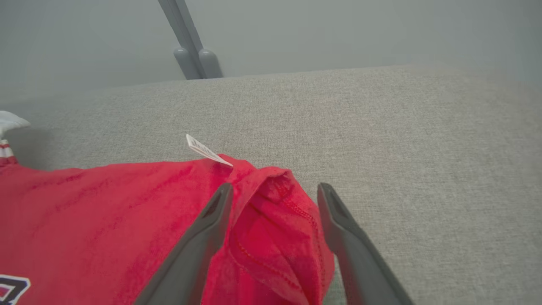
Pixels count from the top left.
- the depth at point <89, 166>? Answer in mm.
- Around 181 mm.
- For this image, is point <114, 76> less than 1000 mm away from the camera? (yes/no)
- Yes.
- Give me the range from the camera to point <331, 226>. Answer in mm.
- Around 84 mm.
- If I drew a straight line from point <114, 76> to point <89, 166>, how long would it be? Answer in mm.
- Around 529 mm.
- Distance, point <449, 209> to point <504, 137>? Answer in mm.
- Around 97 mm.
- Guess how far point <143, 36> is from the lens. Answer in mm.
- Around 462 mm.
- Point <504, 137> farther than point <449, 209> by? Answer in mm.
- Around 28 mm.
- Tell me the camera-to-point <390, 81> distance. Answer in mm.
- Around 213 mm.
